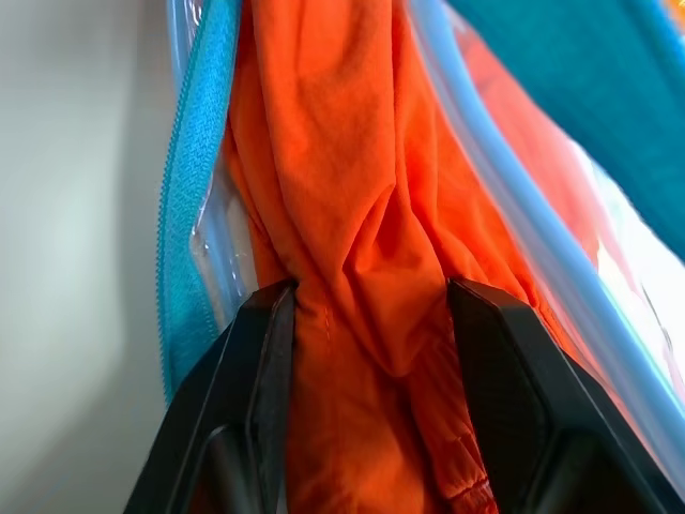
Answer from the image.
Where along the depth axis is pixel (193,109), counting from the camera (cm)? 9.0
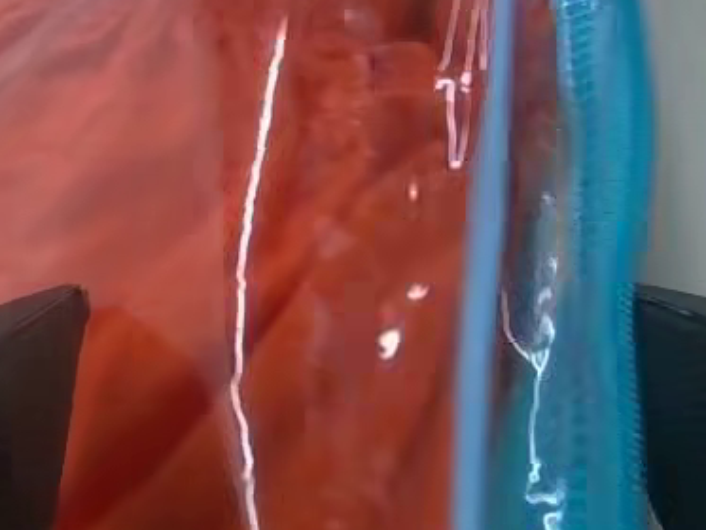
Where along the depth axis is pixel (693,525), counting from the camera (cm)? 8.2
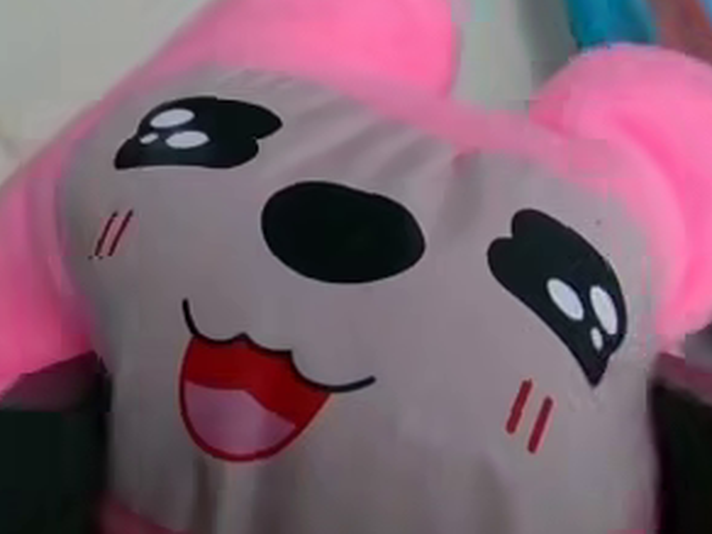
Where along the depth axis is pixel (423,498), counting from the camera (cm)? 7.3
